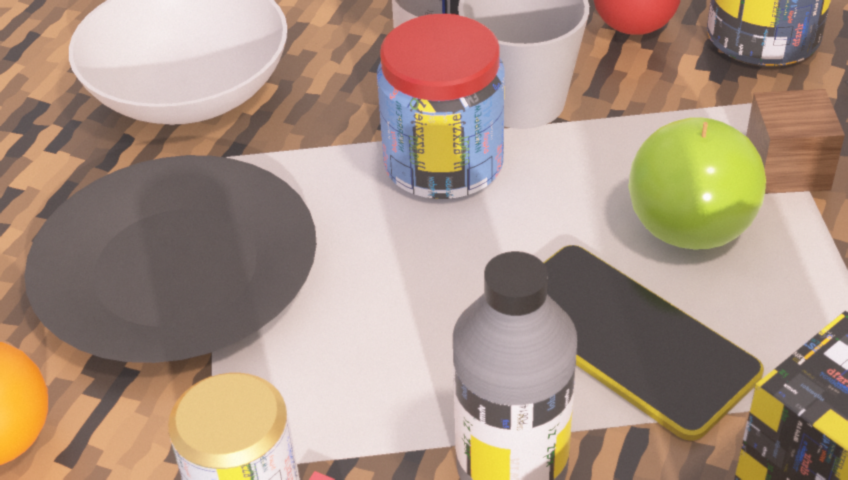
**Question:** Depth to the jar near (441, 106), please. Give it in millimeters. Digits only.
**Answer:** 810

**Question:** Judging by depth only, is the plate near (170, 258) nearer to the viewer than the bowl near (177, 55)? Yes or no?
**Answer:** Yes

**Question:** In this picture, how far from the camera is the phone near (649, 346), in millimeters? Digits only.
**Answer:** 762

